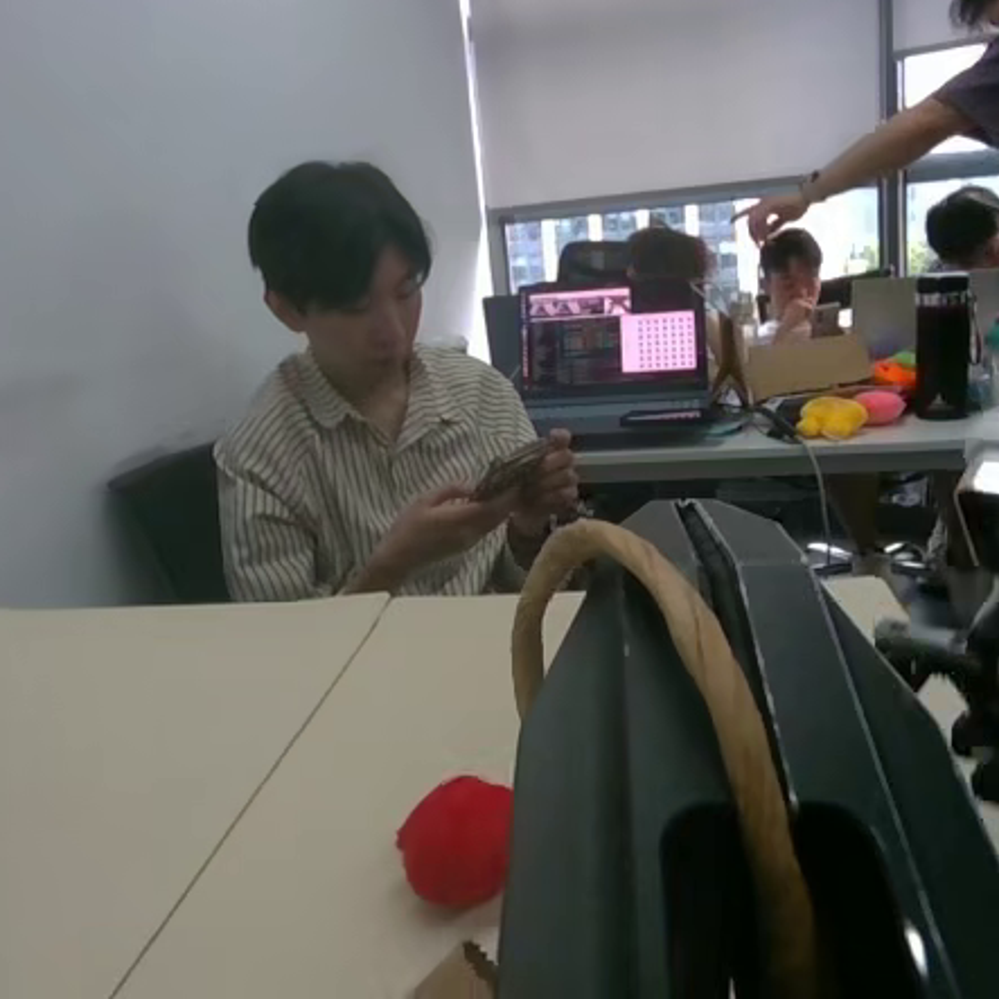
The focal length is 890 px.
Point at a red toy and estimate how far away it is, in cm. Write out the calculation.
Position in the image: (454, 840)
Edges: (447, 905), (458, 779)
Size in pixels = √((458 − 447)² + (905 − 779)²) = 126 px
True size ≈ 5.8 cm
Depth = focal length × true size ÷ size in pixels = 890 × 5.8 ÷ 126 = 41.0 cm
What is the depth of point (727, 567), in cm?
7.7
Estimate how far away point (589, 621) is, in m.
0.074
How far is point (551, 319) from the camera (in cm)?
153.9
